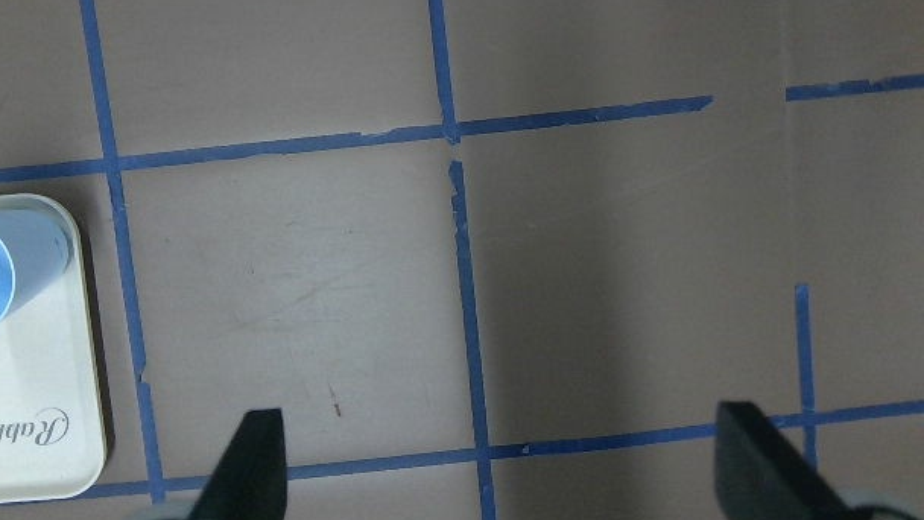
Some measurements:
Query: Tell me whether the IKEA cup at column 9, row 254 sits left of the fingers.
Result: Yes.
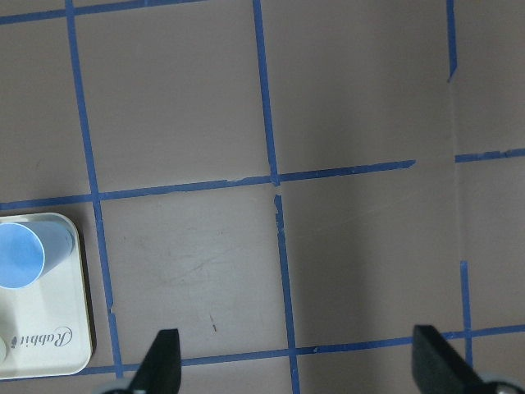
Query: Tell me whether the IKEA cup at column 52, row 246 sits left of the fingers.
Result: Yes.
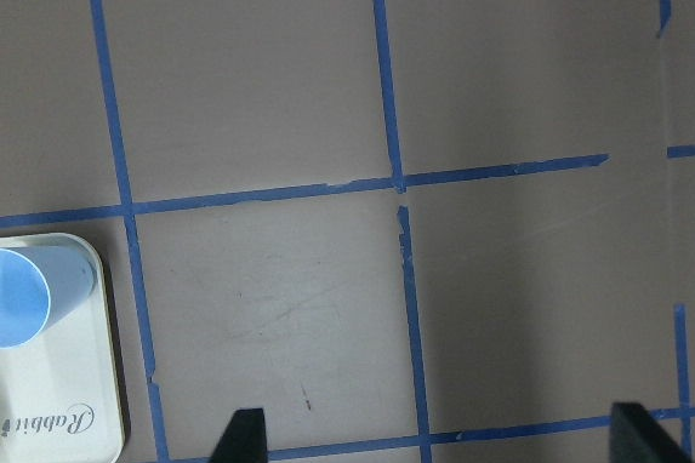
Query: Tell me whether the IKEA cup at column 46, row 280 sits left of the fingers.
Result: Yes.
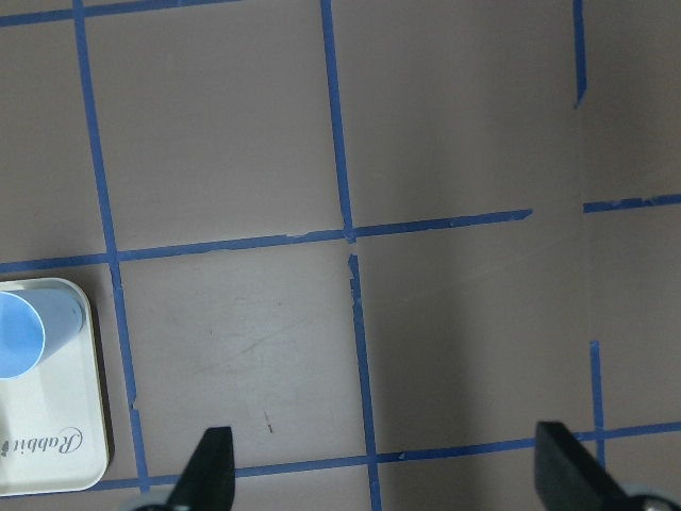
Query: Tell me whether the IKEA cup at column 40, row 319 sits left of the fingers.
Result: Yes.
